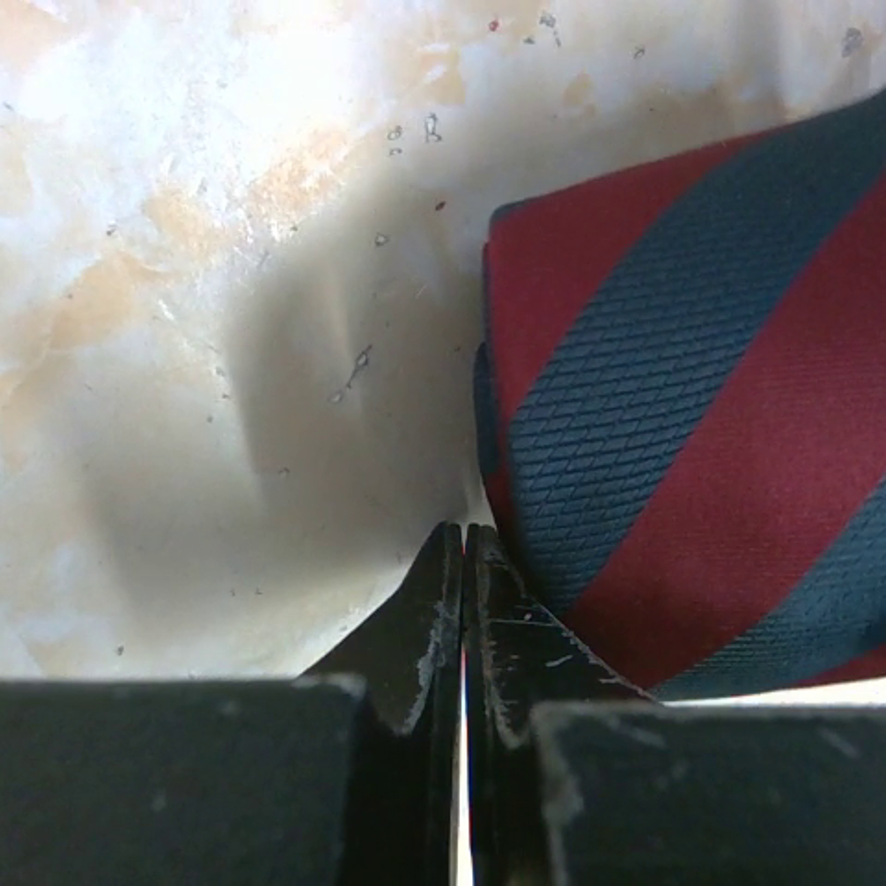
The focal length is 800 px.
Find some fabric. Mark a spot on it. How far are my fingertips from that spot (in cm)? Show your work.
Where the fingertips would meet: pixel (463, 546), depth ≈ 14.9 cm
Fabric: pixel (774, 410), depth ≈ 10.0 cm
Ahead = object depth - fingertip depth = 10.0 - 14.9 = -4.9 cm
Right of the fingertips ≈ 3.9 cm
Down from the fingertips ≈ -2.3 cm
Distance = √(ahead² + right² + down²) = √((-4.9)² + 3.9² + (-2.3)²) = 6.7 cm
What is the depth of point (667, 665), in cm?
10.9
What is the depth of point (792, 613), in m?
0.104
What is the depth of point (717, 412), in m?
0.102
